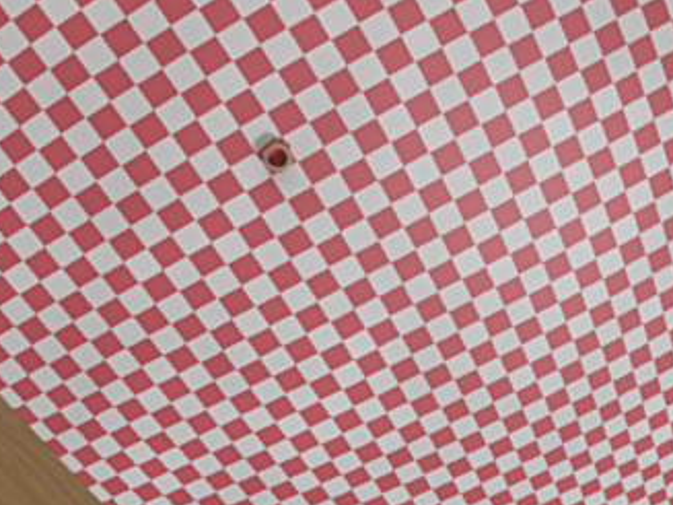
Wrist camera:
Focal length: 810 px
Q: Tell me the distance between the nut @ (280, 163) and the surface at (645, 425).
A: 21.1 centimetres
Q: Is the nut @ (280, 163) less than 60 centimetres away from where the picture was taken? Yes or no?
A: Yes
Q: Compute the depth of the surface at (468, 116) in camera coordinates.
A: 27.7 centimetres
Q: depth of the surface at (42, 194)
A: 26.7 centimetres
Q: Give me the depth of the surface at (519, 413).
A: 33.9 centimetres
